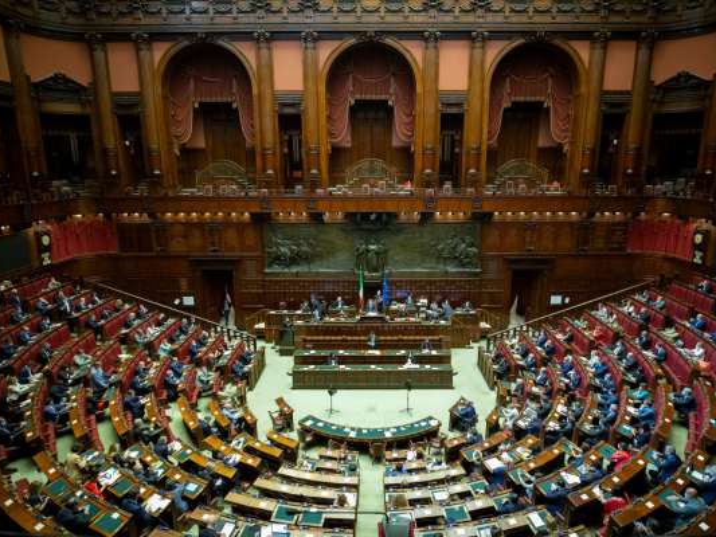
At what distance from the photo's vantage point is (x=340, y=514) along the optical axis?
25.0ft

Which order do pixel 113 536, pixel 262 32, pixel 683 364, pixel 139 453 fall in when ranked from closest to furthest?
1. pixel 113 536
2. pixel 139 453
3. pixel 683 364
4. pixel 262 32

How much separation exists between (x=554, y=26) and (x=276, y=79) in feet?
34.4

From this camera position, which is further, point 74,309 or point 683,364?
point 74,309

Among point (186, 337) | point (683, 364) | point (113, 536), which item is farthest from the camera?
point (186, 337)

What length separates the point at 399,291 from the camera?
18.5 meters

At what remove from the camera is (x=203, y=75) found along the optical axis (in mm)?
19423

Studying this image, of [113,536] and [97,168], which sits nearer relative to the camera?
[113,536]

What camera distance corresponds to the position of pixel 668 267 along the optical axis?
55.9 ft

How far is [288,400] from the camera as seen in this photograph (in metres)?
13.1

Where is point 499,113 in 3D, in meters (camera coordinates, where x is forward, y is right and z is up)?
(19.21, 5.72, 6.28)

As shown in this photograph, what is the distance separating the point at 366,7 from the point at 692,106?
1226 cm

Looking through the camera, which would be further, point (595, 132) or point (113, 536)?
point (595, 132)

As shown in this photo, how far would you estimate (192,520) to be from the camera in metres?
7.42

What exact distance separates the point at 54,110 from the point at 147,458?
14768mm

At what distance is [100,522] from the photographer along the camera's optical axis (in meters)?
6.81

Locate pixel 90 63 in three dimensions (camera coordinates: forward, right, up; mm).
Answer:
(18124, -9985, 7663)

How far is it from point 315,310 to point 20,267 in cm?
965

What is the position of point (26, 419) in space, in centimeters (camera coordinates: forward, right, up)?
(921, -628, -286)

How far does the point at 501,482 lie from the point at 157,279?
1489 cm

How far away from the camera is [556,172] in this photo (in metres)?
20.4

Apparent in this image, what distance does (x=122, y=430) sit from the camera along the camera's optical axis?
9.36 m

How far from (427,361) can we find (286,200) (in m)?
7.75
